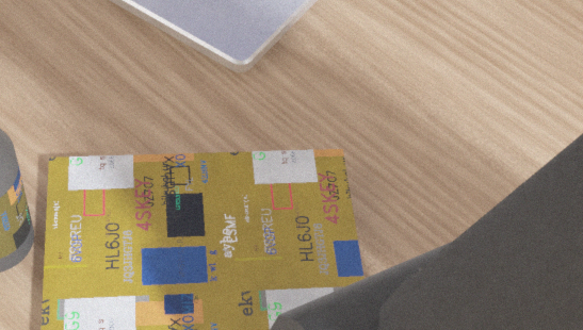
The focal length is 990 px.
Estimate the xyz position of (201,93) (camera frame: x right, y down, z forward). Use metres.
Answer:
(-0.062, -0.049, 0.679)

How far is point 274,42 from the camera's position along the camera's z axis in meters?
0.707

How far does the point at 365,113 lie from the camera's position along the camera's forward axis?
0.681 m

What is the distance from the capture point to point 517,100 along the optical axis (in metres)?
0.700

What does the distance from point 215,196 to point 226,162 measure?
0.027 meters

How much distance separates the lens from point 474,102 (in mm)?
695

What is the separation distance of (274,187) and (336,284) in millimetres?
77

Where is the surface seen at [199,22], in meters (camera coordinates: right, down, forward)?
(-0.065, -0.101, 0.702)

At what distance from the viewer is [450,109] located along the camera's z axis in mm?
690

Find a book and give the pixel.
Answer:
(191, 247)

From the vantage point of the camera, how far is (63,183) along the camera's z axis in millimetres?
604

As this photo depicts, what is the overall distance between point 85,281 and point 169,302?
5.1 cm

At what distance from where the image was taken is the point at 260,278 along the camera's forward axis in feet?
1.893

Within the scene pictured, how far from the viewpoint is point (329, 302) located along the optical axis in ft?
1.378
